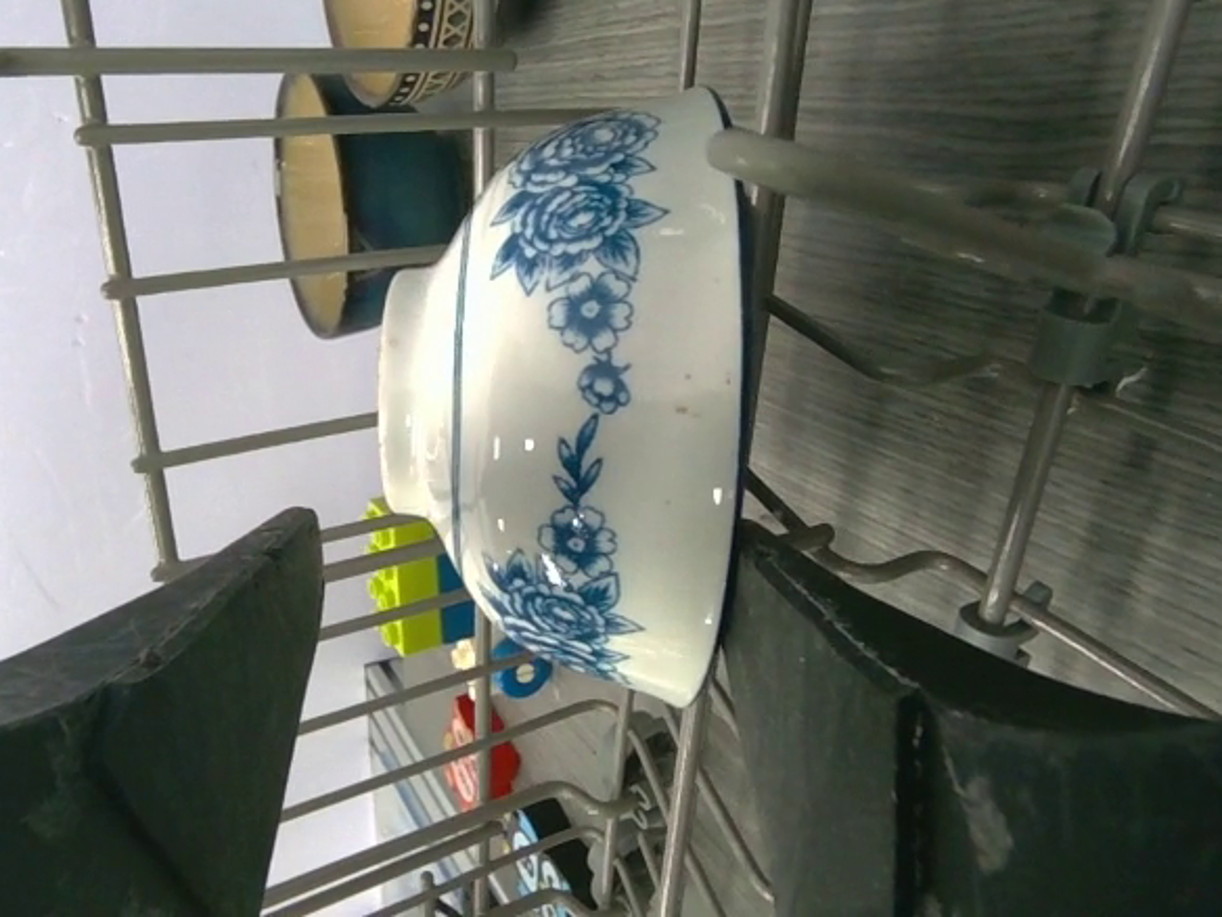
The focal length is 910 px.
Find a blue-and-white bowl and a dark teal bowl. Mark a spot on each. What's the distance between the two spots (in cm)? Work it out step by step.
Blue-and-white bowl: at (561, 336), depth: about 13.1 cm
Dark teal bowl: at (371, 189), depth: about 36.8 cm
Difference in the image plane: about 10.9 cm
Depth difference = 36.8 - 13.1 = 23.7 cm
Total distance = sqrt(difference in the image plane^2 + depth difference^2) = sqrt(10.9^2 + 23.7^2) = 26.1 cm
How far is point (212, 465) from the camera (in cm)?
62.5
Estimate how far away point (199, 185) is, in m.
0.56
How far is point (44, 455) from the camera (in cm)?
57.1
